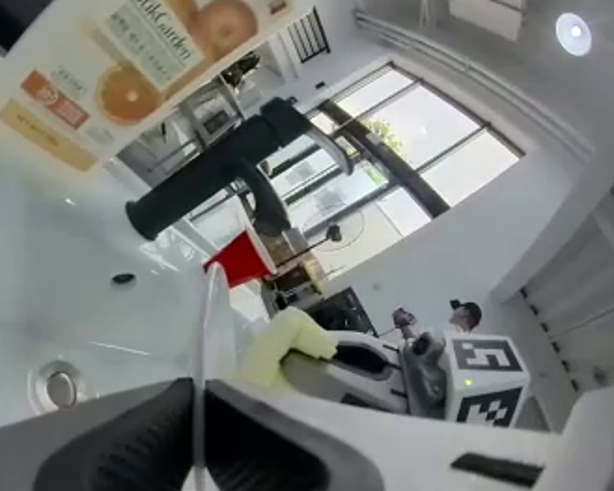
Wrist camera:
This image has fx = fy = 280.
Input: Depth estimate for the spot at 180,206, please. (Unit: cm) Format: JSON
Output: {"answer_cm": 24}
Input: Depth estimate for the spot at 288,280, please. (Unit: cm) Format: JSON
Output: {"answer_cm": 377}
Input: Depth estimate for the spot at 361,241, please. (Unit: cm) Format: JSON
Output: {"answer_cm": 439}
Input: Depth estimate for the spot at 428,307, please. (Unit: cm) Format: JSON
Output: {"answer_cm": 351}
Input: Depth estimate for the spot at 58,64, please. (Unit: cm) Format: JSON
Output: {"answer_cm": 9}
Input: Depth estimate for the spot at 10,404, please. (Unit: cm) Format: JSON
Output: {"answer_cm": 12}
